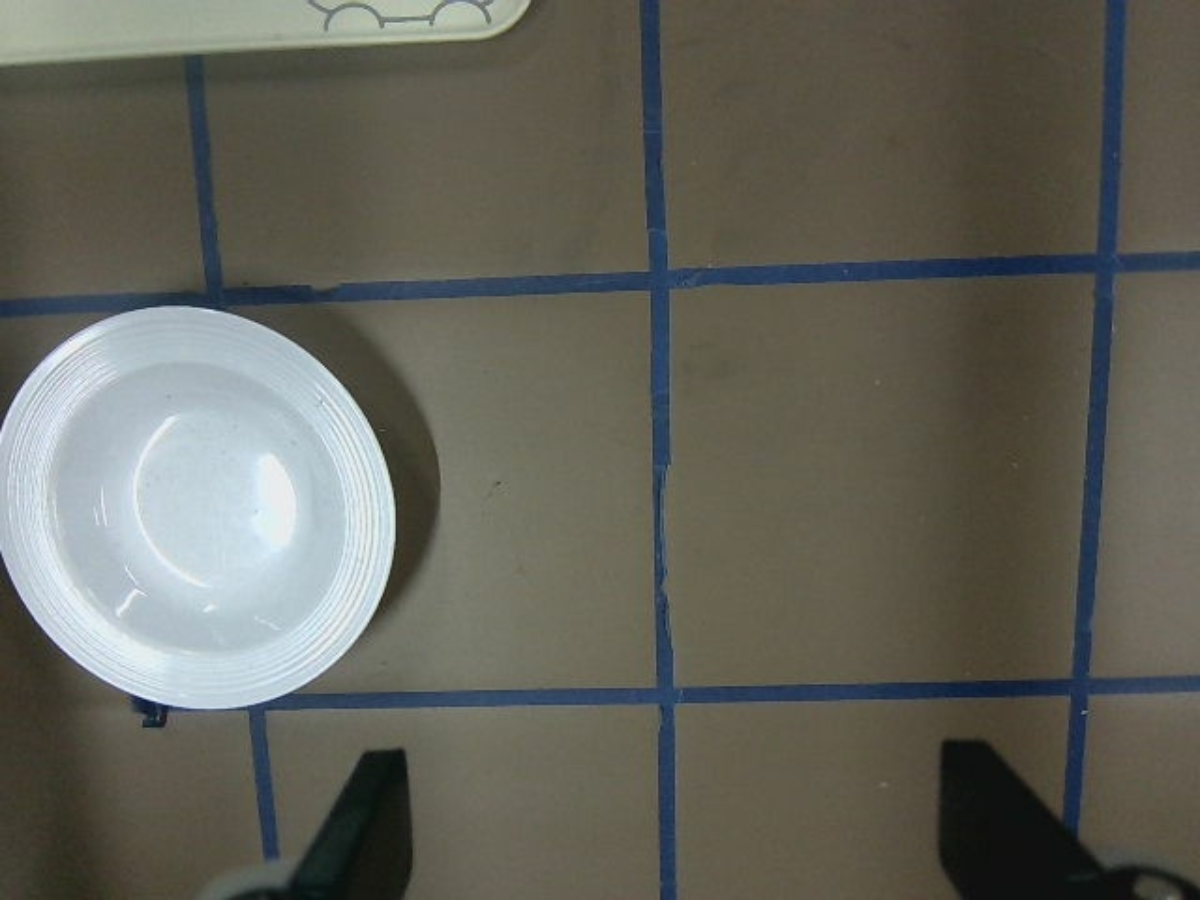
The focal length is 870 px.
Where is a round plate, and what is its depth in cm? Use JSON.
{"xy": [195, 507], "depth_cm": 49.2}
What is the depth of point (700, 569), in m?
0.496
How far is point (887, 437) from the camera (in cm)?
48.1
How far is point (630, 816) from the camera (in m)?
0.521
